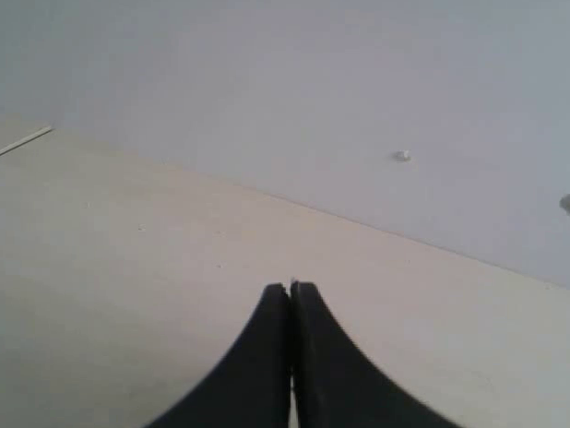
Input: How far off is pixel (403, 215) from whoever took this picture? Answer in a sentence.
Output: The depth is 71.6 centimetres.
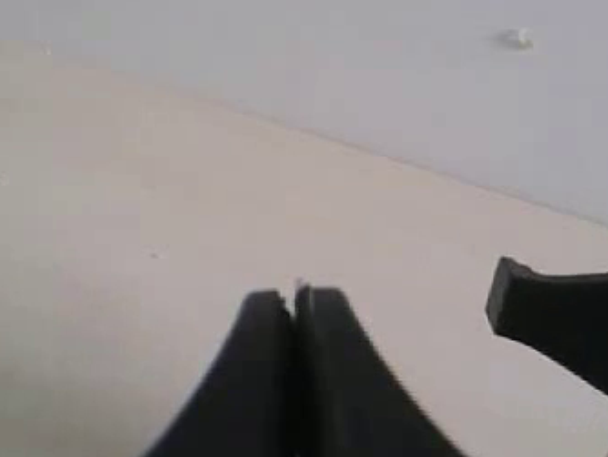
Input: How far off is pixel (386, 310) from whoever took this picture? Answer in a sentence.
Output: The depth is 53.9 centimetres.
